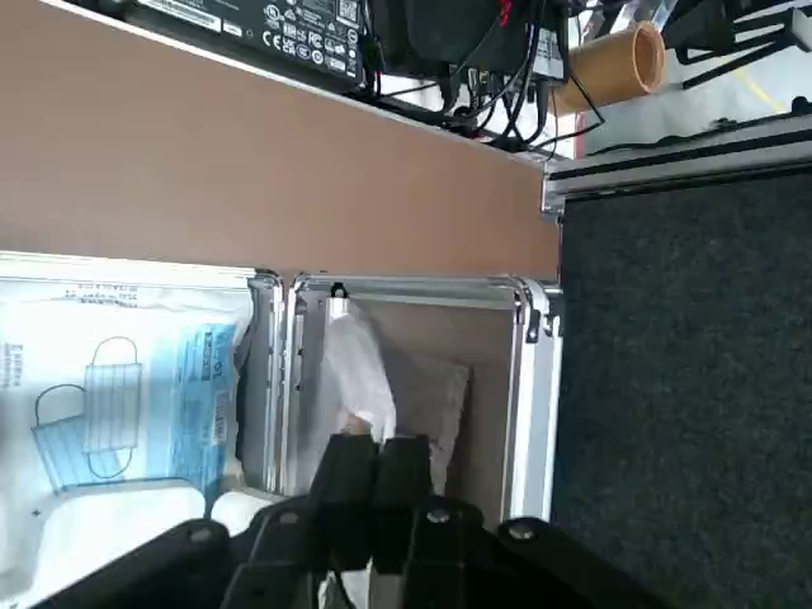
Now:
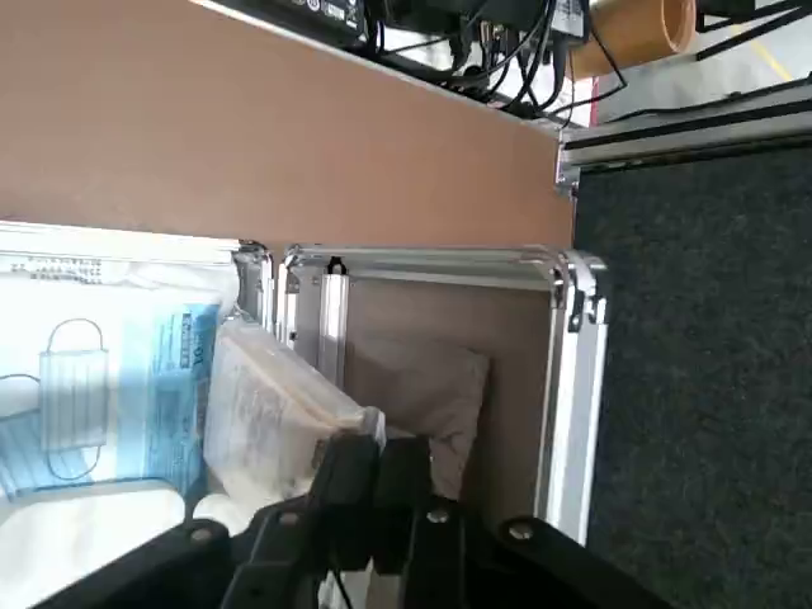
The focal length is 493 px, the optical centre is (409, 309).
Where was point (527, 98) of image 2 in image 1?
[512, 133]
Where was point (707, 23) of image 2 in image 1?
[690, 56]
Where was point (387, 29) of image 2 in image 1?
[383, 77]
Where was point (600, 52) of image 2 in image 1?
[579, 93]
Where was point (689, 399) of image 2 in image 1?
[672, 413]
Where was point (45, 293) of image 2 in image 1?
[91, 315]
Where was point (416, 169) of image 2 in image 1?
[411, 200]
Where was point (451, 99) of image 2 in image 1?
[442, 137]
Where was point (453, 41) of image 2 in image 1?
[443, 85]
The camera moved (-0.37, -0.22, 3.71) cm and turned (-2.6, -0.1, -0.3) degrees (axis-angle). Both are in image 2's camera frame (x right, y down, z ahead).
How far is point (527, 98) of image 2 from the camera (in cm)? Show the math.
In image 1: (512, 133)
Lens distortion: small
Corrected for the turn = (512, 133) rotated by (2.6, 0.1, 0.3) degrees = (516, 108)
Shift in x = 516 - 527 = -11 px
Pixels from centre = 516 - 409 = 107 px
Depth = (focal length * move right - pixels from centre * move ahead) / shift = (493 * (-0.37) - 107 * 3.71) / (-11) = (-182.41 - 396.97) / (-11) = -579.38 / (-11) = 52.7 cm
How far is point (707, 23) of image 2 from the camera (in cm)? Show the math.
In image 1: (690, 56)
Lens distortion: small
Corrected for the turn = (690, 56) rotated by (2.6, 0.1, 0.3) degrees = (700, 28)
Shift in x = 700 - 707 = -7 px, too small to triangulate
Depth by eye ~ 209.6 cm
